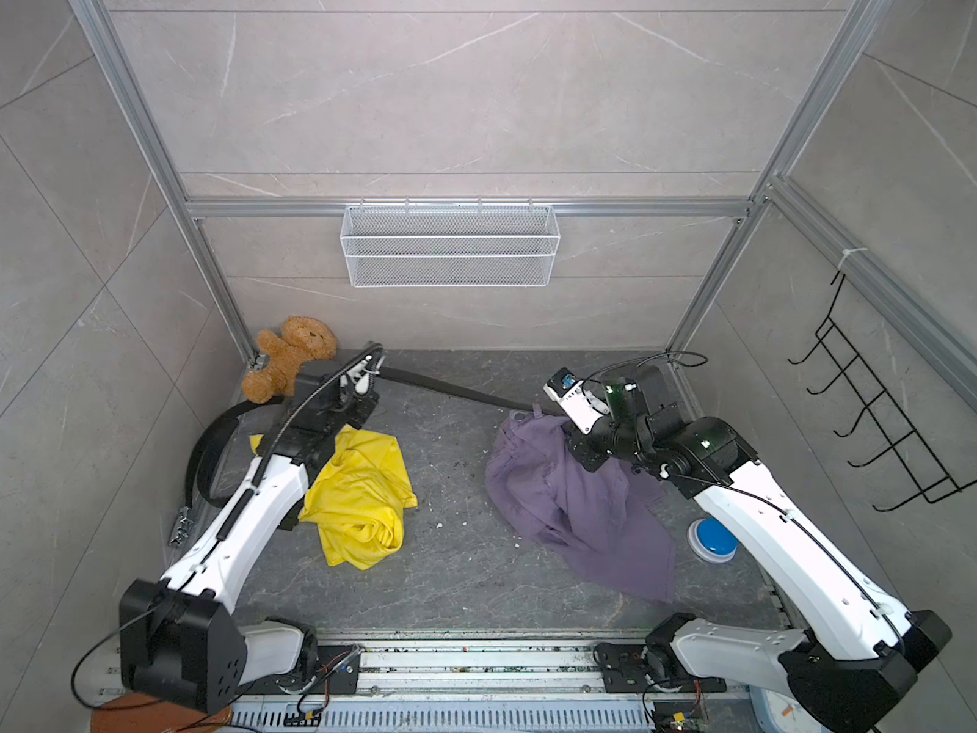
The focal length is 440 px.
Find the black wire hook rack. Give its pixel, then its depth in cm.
(933, 483), 58.9 cm
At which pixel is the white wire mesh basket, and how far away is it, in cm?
(418, 237), 99.1 cm
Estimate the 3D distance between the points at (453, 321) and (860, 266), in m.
0.796
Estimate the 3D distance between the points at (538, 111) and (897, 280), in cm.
62.3
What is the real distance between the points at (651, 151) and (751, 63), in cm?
18.6
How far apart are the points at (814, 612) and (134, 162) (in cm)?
118.8
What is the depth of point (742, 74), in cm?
77.2
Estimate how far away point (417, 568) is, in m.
0.865
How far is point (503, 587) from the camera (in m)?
0.841
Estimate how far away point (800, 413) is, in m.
0.857
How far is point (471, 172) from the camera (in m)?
0.888
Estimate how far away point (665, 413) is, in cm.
52.0
